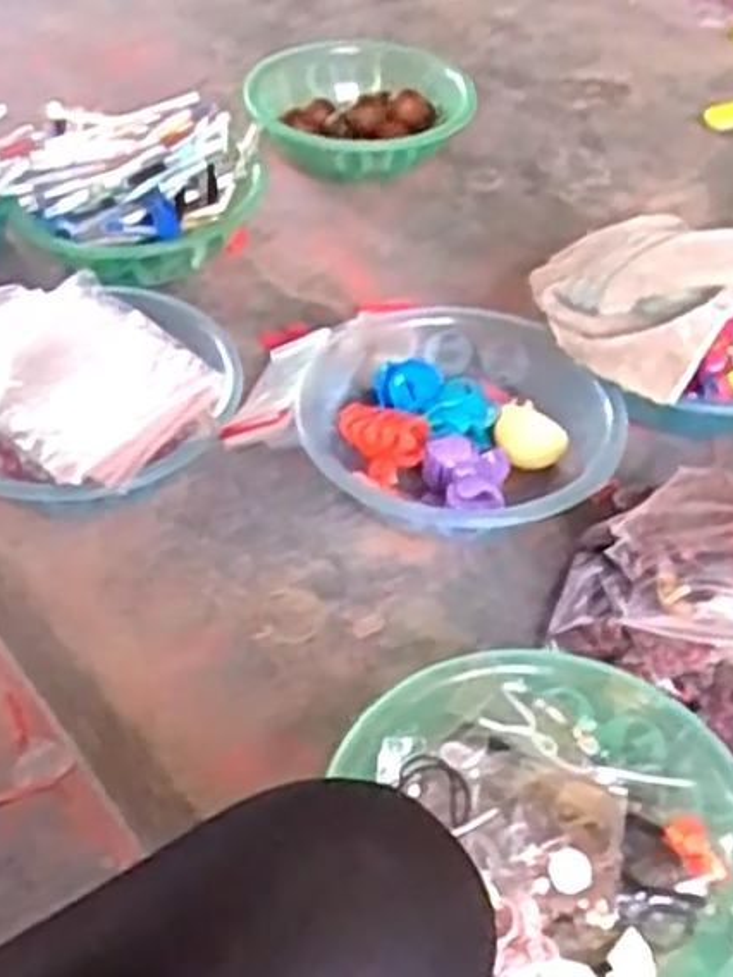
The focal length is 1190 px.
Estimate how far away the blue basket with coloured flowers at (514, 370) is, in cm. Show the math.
Endpoints: (295, 417), (628, 417)
Actual size: about 25.7 cm
Size in the image = 628 - 295 = 333 px
Distance = focal length * actual size / size in the image = 1190 * 25.7 / 333 = 91.8 cm
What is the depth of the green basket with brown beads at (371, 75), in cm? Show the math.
Endpoints: (243, 108), (477, 97)
Actual size: about 24.8 cm
Size in the image = sqrt((477 - 243)^2 + (108 - 97)^2) = 234 px
Distance = focal length * actual size / size in the image = 1190 * 24.8 / 234 = 126.1 cm
